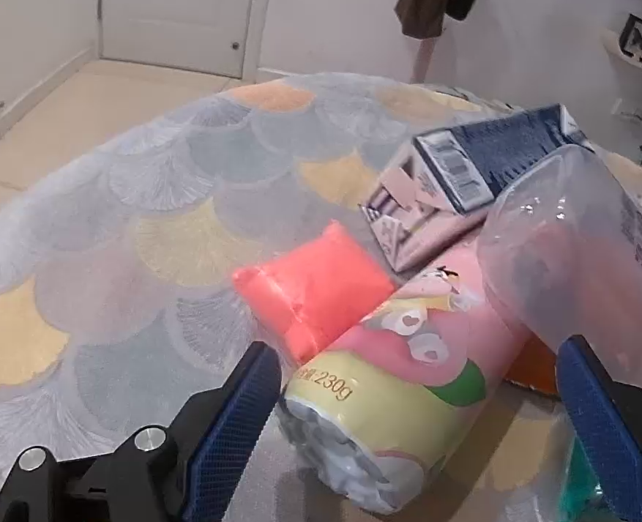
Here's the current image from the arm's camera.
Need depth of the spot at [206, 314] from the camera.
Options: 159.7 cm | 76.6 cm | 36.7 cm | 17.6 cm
17.6 cm

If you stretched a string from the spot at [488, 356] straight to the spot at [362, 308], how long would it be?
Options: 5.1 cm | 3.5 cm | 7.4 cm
5.1 cm

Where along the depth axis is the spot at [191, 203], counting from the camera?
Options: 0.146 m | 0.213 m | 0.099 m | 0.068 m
0.213 m

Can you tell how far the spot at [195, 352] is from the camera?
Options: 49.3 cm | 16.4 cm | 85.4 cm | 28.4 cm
16.4 cm

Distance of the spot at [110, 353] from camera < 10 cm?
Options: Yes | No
No

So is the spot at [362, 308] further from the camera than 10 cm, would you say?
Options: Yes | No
Yes

